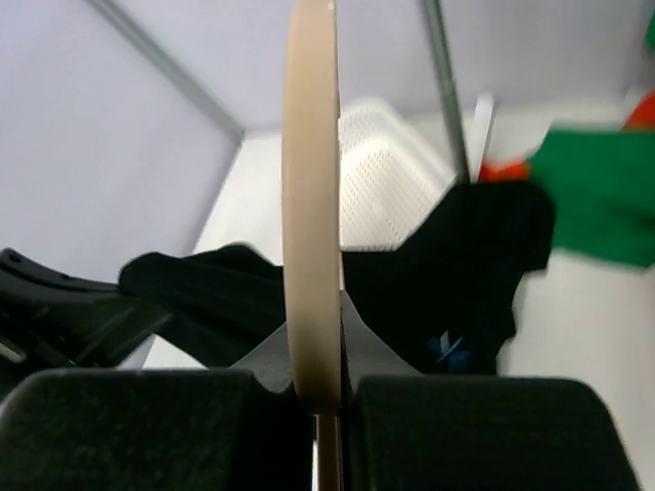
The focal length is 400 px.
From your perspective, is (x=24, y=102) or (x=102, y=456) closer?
(x=102, y=456)

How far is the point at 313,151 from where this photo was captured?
61 mm

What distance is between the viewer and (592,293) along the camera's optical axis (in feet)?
1.673

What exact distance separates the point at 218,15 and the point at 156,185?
1.213ft

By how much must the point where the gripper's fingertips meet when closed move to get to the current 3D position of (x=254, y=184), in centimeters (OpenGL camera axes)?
(-17.9, 16.4, -77.9)

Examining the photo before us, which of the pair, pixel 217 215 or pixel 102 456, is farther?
pixel 217 215

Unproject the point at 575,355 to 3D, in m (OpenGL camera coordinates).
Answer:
(0.301, -0.133, -0.489)

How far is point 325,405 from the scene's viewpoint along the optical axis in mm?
74

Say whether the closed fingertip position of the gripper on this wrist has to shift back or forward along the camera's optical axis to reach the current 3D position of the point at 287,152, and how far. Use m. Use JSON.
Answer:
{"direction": "back", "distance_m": 0.088}

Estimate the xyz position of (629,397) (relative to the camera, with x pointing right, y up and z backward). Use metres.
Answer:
(0.337, -0.169, -0.447)

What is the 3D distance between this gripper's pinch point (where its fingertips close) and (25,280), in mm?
226

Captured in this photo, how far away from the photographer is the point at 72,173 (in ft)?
2.373

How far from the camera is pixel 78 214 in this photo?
0.740m

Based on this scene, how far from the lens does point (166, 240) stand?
2.954 feet

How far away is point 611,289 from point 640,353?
81mm

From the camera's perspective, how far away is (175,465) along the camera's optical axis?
3.0 cm

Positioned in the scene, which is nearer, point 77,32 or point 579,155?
point 579,155

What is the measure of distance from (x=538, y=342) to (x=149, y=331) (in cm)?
46.3

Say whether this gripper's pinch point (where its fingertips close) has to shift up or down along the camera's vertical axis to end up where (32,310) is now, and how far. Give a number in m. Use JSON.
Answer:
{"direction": "down", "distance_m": 0.023}

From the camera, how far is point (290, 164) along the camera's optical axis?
0.199 feet

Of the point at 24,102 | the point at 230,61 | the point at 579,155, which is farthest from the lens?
the point at 230,61

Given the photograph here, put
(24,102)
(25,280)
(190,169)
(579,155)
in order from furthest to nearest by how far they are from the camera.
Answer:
(190,169) > (24,102) > (579,155) > (25,280)

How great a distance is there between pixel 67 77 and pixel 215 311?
26.71 inches

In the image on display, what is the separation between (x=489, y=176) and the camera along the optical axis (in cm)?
62.9

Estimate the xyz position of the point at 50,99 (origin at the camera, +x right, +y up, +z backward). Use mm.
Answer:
(-488, 257, -685)

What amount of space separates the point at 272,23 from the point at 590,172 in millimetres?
548

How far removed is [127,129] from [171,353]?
18.33 inches
